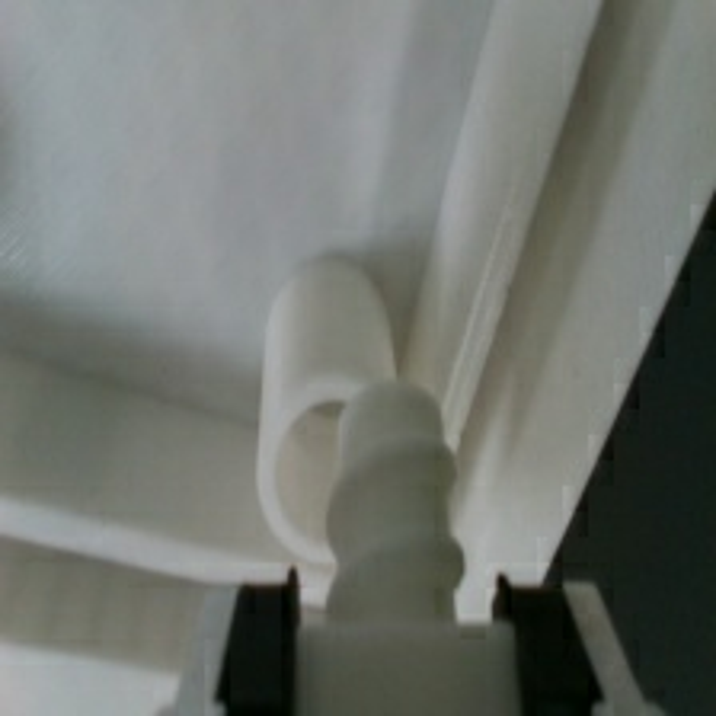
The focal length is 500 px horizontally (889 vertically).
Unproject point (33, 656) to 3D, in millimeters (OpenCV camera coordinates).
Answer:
(-85, 44, 131)

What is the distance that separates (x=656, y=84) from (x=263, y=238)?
8.3 centimetres

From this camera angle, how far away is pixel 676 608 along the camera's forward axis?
19.1 centimetres

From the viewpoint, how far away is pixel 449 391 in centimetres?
11.9

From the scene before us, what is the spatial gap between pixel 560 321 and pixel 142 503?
0.333 ft

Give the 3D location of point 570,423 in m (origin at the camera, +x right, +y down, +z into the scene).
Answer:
(0.047, 0.009, 0.114)

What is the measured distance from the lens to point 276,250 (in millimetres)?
123

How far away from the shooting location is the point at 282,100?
11.0cm

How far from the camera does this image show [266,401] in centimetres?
12.0

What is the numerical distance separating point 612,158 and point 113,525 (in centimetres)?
11.9

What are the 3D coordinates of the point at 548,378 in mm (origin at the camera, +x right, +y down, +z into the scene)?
(40, 3, 109)

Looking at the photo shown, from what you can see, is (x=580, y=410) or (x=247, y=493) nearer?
(x=580, y=410)

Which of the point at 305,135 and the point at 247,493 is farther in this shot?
the point at 247,493

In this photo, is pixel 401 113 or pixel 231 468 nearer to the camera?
pixel 401 113

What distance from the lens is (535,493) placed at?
122mm

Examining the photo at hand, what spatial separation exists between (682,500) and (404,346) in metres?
0.107

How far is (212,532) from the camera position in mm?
129

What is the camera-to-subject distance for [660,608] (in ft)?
0.625

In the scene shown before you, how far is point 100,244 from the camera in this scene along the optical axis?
11.9 centimetres

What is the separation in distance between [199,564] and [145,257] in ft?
0.147

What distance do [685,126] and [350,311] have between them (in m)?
0.070
